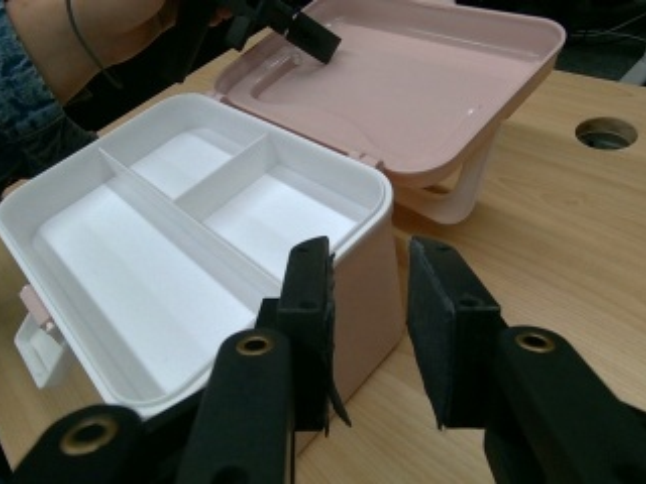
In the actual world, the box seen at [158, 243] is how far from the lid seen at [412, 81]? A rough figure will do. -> Around 8 inches.
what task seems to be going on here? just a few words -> opening or closing a storage box
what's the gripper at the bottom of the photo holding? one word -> nothing
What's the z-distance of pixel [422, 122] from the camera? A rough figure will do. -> The depth is 11 inches.
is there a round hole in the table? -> yes, there's a round hole in the table on the right side.
